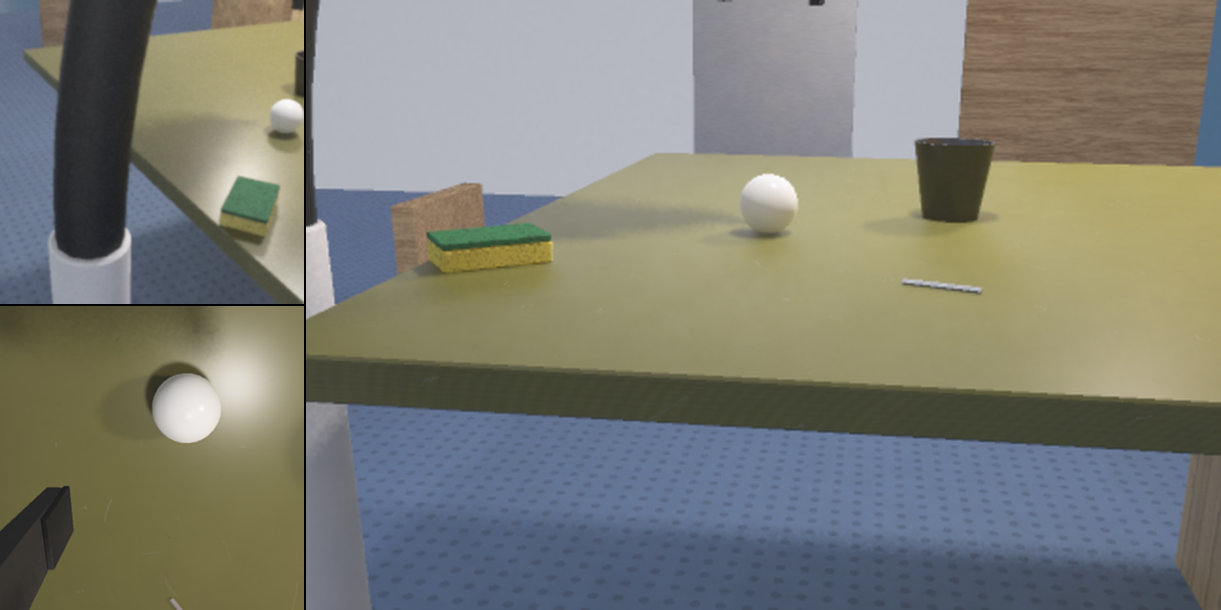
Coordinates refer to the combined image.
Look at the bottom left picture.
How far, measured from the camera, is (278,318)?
0.975ft

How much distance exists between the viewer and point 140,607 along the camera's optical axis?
418 mm

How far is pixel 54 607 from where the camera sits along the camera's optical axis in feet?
1.401

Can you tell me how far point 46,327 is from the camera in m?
0.317

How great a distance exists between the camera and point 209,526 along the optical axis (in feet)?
1.225

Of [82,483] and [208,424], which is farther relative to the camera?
[82,483]

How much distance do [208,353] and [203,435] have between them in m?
0.075

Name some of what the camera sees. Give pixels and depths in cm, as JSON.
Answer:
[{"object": "ball", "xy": [186, 407], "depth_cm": 27.4}]

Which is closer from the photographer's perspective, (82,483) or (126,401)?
(126,401)

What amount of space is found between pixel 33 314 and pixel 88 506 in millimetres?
184

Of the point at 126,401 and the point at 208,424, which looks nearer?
the point at 208,424

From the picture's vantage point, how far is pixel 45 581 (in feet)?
1.359

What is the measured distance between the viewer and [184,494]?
1.188 feet

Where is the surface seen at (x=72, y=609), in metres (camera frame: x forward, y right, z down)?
(0.426, -0.091, 0.173)

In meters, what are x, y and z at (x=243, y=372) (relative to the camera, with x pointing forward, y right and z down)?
(0.315, 0.080, -0.075)

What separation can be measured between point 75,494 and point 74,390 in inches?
4.07

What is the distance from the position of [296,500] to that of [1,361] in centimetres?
30.4

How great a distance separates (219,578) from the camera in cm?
39.5
